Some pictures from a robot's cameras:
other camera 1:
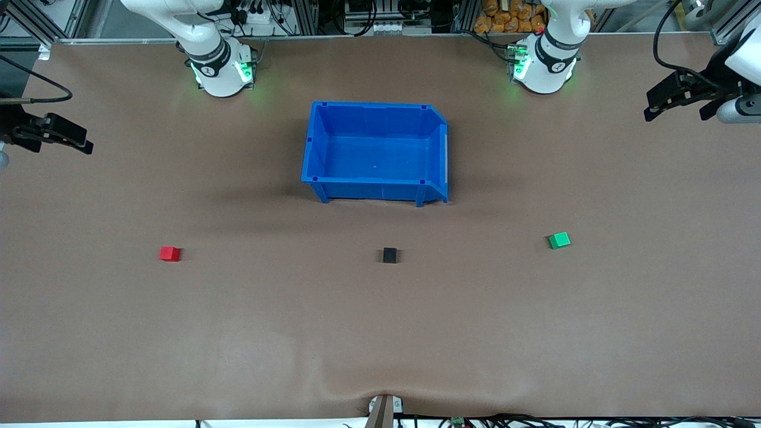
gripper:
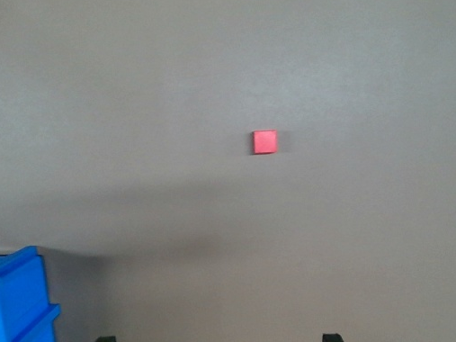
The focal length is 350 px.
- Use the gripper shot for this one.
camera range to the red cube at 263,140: 55.2 centimetres
